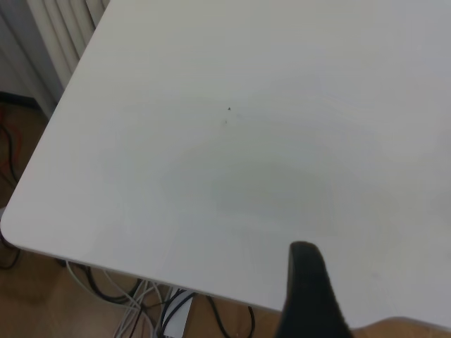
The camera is 47cm above the table.
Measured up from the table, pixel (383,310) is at 0cm.
